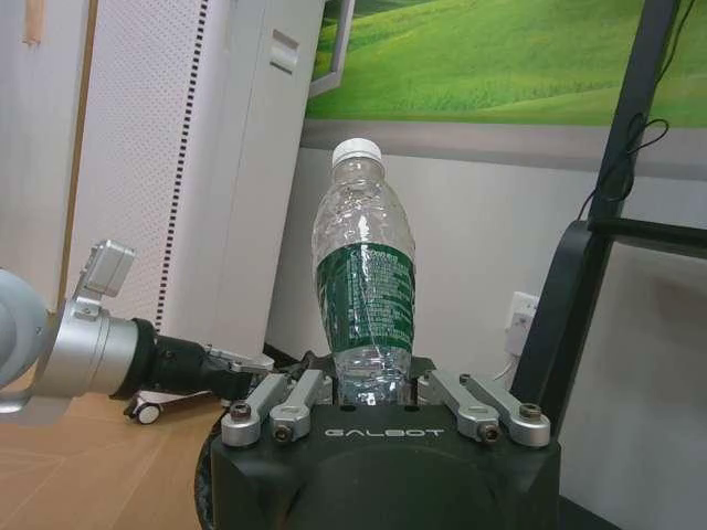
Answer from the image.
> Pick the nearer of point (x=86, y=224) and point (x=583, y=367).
Point (x=583, y=367).
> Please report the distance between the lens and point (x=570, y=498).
31.6in.
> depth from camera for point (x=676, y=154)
28.1in.
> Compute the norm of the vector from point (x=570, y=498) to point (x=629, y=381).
9.8in.
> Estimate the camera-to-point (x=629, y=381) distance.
29.8in.
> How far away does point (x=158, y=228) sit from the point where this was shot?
34.3in.
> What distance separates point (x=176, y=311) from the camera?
34.9in.
